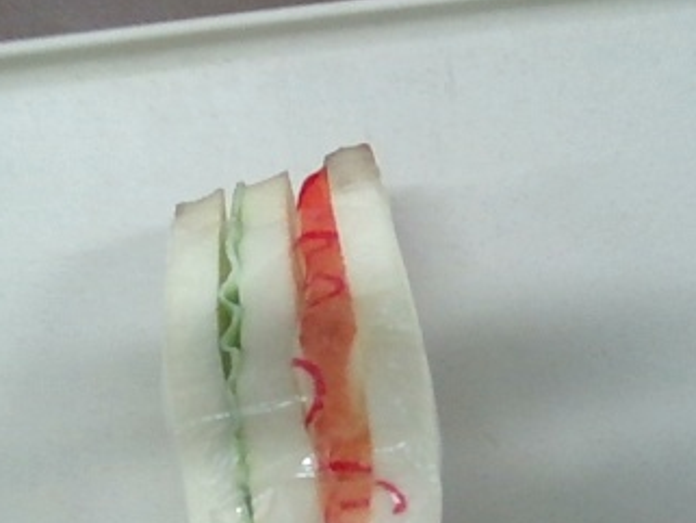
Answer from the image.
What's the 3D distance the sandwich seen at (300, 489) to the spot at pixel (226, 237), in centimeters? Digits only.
5.8
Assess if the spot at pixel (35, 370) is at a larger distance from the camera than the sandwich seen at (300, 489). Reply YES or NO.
YES
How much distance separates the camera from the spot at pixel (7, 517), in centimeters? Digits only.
23.6
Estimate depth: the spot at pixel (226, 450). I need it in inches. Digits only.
5.8
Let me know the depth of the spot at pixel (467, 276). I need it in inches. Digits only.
9.6
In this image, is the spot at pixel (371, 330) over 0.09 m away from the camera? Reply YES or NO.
YES
